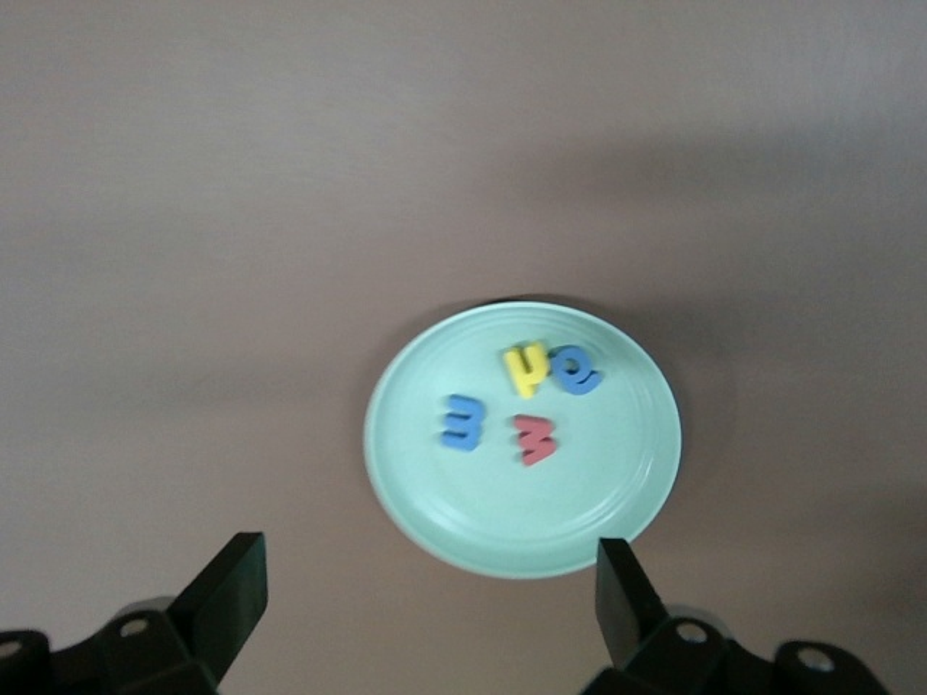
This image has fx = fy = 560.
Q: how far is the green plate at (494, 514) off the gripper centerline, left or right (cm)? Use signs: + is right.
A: 2.9
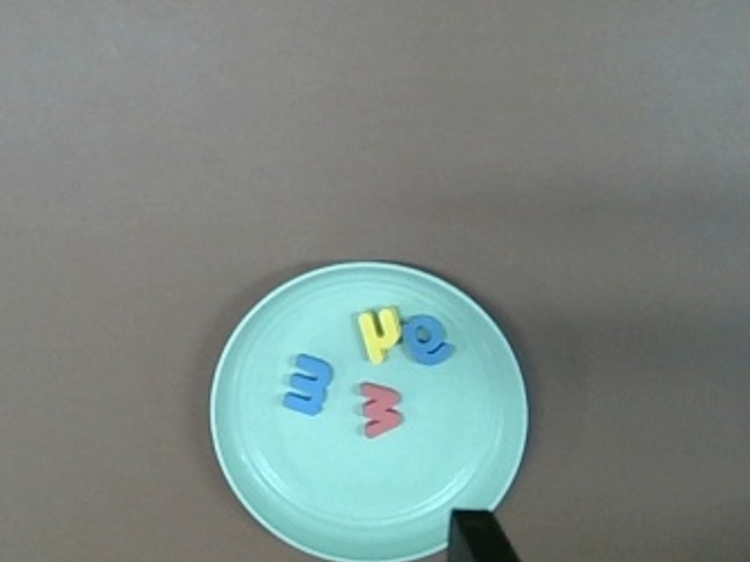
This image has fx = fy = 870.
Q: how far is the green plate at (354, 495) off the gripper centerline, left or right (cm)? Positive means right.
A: 8.0
